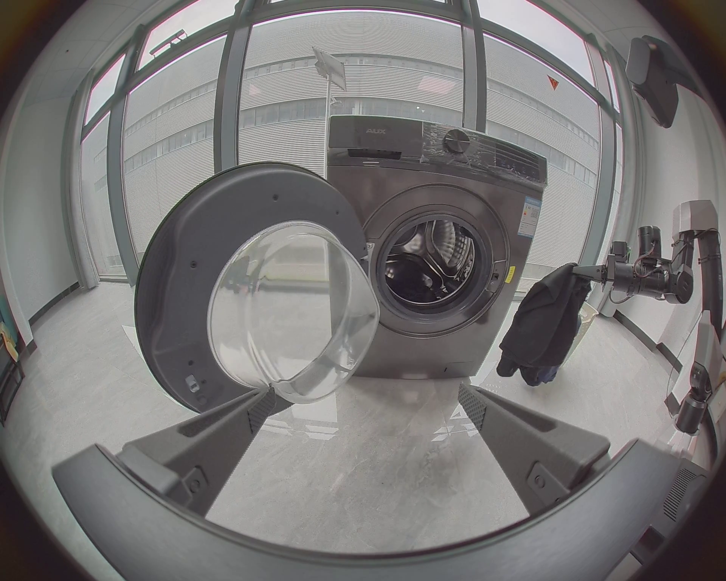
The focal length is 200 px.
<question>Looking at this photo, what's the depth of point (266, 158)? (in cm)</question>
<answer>103 cm</answer>
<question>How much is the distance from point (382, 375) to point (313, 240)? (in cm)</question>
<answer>61 cm</answer>
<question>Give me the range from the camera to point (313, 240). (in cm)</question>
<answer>31 cm</answer>
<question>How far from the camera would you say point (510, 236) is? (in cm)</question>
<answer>46 cm</answer>
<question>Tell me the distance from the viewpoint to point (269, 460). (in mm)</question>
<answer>429 mm</answer>
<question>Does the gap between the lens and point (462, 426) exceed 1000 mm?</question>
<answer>No</answer>
